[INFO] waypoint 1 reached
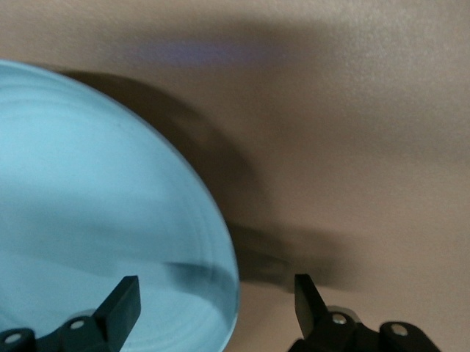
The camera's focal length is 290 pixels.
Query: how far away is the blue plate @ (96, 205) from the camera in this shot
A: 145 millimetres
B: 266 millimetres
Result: A
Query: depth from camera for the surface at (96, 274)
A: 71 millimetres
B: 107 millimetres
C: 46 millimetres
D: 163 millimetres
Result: D
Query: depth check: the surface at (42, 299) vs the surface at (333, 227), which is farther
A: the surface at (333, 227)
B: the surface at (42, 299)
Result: B
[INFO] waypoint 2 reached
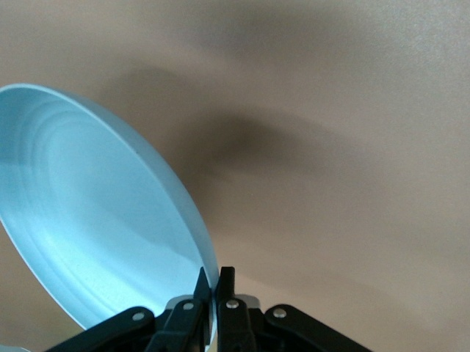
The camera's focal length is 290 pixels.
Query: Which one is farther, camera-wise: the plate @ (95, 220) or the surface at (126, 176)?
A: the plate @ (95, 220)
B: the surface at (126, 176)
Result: A
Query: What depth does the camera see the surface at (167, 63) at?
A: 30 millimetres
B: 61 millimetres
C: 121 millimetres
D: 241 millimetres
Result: D
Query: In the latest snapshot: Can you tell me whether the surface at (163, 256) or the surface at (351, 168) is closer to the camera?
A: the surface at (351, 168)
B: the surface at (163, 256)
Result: B
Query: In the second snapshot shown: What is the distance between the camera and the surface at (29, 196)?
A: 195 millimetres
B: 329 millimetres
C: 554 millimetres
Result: A
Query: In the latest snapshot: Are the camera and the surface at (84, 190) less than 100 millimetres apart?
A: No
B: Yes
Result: A
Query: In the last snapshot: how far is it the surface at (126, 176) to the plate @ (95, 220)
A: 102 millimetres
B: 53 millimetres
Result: B
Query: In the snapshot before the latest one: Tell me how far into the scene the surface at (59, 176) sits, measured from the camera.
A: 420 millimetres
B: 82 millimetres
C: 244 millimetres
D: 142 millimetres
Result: D
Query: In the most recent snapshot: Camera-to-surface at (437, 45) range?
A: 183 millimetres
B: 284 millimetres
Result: A
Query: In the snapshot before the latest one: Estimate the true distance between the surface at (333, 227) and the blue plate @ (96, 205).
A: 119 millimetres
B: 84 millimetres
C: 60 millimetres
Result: A
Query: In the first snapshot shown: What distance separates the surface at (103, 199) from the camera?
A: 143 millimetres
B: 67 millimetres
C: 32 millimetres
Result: A
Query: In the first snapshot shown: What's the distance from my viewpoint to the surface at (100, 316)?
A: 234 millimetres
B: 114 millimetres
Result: B
